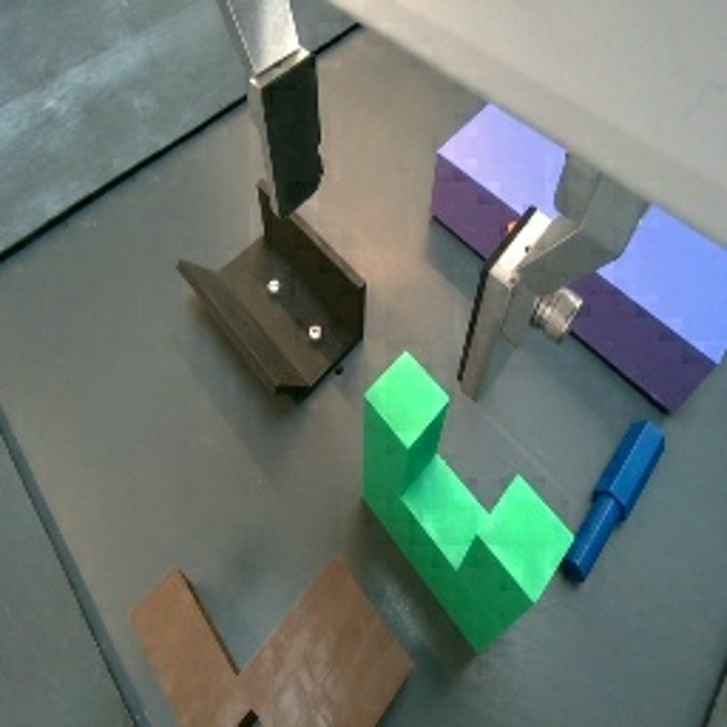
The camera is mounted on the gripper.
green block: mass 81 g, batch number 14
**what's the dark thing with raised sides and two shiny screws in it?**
a dark channel-shaped bracket

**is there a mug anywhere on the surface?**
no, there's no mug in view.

**Of the blue peg at pixel column 617, row 498 and the point at pixel column 285, row 308, which sits deeper in the scene?**
the point at pixel column 285, row 308

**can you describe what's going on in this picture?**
a gripper with two metal fingers is held open above a grey surface. several objects are spread out below it, including a green block with a notch, a purple block, a blue peg, a brown piece and a dark angled bracket. nothing seems to be held between the fingers.

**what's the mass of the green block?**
81 g

